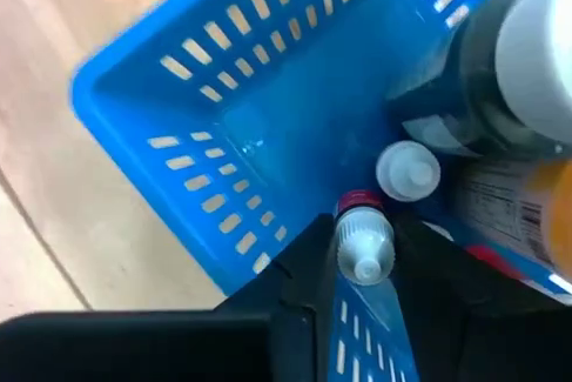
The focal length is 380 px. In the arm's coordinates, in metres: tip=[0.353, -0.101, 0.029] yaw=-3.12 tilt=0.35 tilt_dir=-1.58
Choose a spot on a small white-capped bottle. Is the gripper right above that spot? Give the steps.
Small white-capped bottle: at (365, 245)
Spot straight below the gripper: (371, 234)
Offset right in the image ≈ -0.004 m
Offset up in the image ≈ 0.001 m
Image right, in the arm's axes = (cos(yaw), sin(yaw)) = (cos(-3.12), sin(-3.12)) = (-1.000, -0.022)
Image up, in the arm's axes = (-sin(yaw), cos(yaw)) = (0.022, -1.000)
Move = offset right · image right + offset up · image up = -0.004 · (-1.000, -0.022) + 0.001 · (0.022, -1.000) = (0.004, -0.001) m
New position = tip + move = (0.353, -0.101) + (0.004, -0.001) = (0.357, -0.102) m
Distance to move = √(0.004² + (-0.001)²) = 0.004 m
Lined up (within 0.02 m)? 0.004 < 0.02, so yes
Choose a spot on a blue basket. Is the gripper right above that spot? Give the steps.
Blue basket: at (196, 146)
Spot straight below the gripper: (371, 234)
Offset right in the image ≈ -0.053 m
Offset up in the image ≈ 0.026 m
Image right, in the arm's axes = (cos(yaw), sin(yaw)) = (cos(-3.12), sin(-3.12)) = (-1.000, -0.022)
Image up, in the arm's axes = (-sin(yaw), cos(yaw)) = (0.022, -1.000)
Move = offset right · image right + offset up · image up = -0.053 · (-1.000, -0.022) + 0.026 · (0.022, -1.000) = (0.054, -0.025) m
New position = tip + move = (0.353, -0.101) + (0.054, -0.025) = (0.407, -0.126) m
Distance to move = √(0.054² + (-0.025)²) = 0.060 m
Lined up (within 0.02 m)? 0.060 ≥ 0.02, so no
